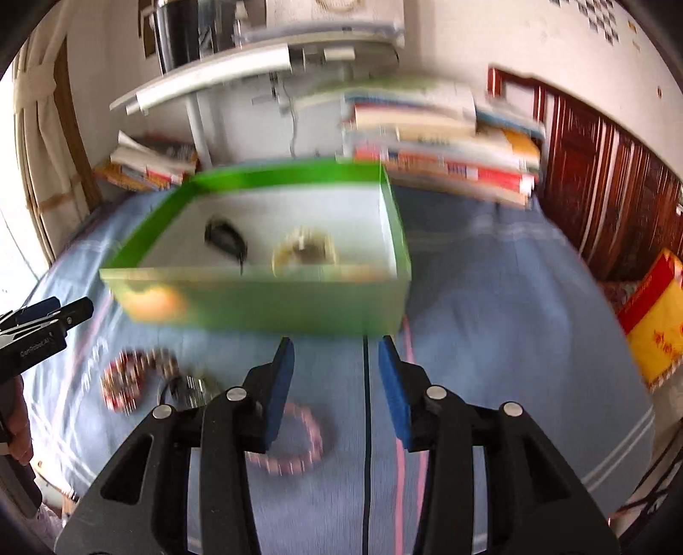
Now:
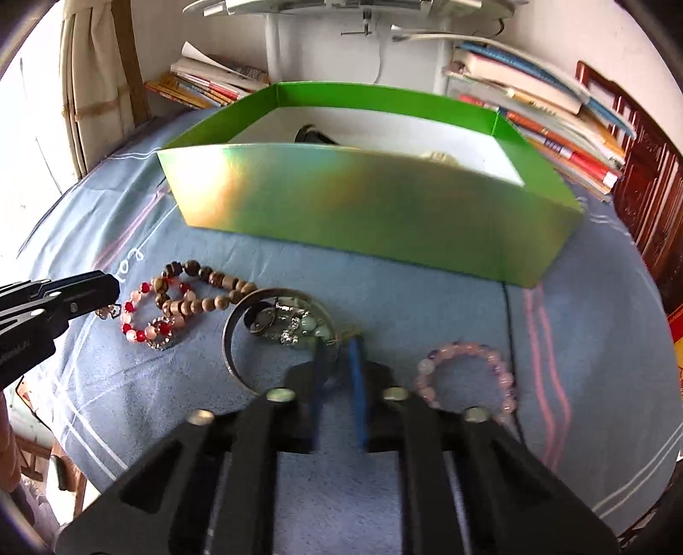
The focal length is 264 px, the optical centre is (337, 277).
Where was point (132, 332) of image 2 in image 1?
[109, 400]
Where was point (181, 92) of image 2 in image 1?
[124, 177]
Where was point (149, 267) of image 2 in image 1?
[113, 356]
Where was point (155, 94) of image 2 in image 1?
[103, 179]
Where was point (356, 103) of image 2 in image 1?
[254, 184]
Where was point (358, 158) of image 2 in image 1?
[212, 276]
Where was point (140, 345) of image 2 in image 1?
[114, 412]
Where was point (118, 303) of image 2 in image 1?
[96, 383]
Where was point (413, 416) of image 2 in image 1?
on the gripper
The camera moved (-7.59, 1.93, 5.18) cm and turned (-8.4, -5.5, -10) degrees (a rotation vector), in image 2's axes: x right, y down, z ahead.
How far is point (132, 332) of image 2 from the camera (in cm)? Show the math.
Same point in image 1: (109, 400)
Lens distortion: too large to triangulate
Depth by eye ≈ 12.9 cm
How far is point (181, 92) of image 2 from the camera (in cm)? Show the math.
Same point in image 1: (124, 177)
Lens distortion: too large to triangulate
Depth by eye ≈ 40.9 cm
